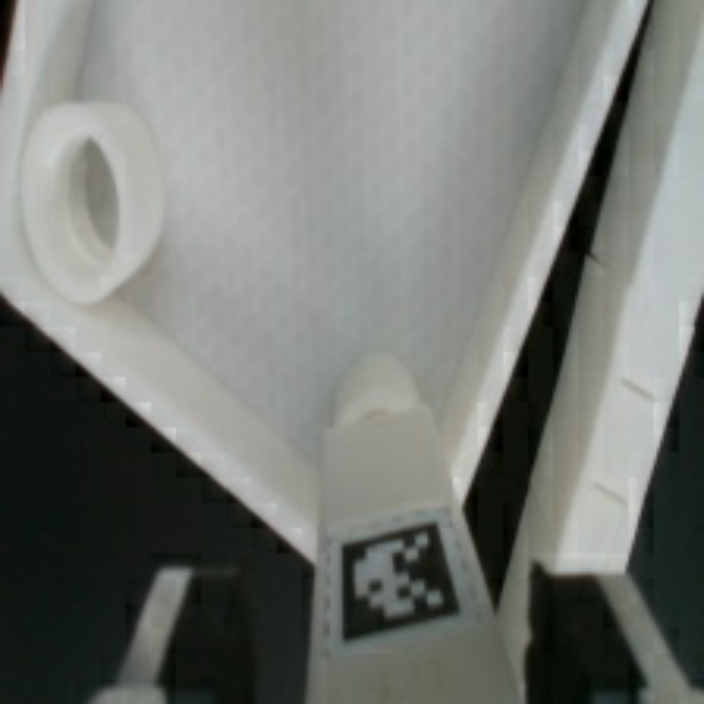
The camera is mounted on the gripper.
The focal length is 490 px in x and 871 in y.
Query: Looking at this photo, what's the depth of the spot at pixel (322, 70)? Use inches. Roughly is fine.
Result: About 7 inches from the camera.
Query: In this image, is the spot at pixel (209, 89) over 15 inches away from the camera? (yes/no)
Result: no
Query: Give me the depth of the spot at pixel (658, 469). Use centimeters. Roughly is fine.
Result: Roughly 18 centimeters from the viewpoint.
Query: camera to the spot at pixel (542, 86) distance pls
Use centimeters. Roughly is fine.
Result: 16 centimeters.
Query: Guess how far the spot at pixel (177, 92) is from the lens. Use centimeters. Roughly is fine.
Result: Close to 17 centimeters.
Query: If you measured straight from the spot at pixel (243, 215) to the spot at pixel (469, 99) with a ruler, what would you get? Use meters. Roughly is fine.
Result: That's roughly 0.08 meters.
